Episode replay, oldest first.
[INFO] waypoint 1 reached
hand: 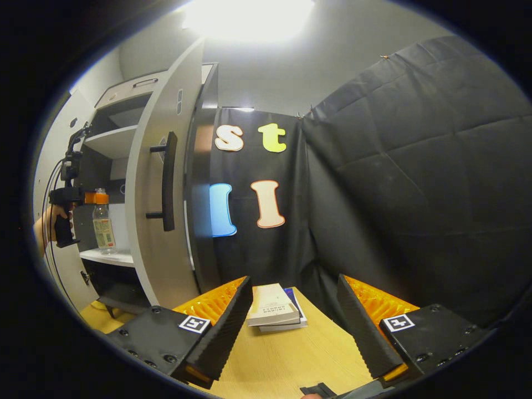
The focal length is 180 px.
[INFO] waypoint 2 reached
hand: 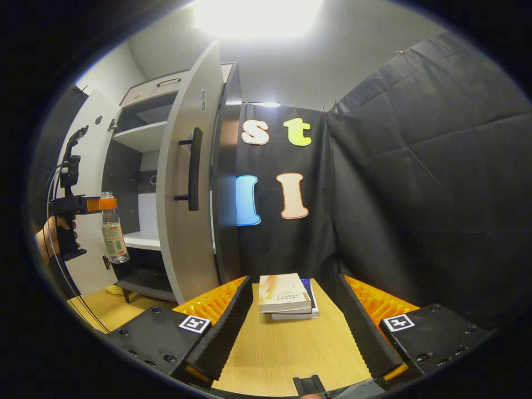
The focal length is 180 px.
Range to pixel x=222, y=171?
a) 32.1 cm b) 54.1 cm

b

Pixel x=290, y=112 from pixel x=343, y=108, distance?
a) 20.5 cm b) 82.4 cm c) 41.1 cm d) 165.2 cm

c

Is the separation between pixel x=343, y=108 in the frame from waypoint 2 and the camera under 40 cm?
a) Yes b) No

b

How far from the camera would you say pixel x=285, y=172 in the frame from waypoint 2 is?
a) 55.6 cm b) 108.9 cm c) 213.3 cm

b

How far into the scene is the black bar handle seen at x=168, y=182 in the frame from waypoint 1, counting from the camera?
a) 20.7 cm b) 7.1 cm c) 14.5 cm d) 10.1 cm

a

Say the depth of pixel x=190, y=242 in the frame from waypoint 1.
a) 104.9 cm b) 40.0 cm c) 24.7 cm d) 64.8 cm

b

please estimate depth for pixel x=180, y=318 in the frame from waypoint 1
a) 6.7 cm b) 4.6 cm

a

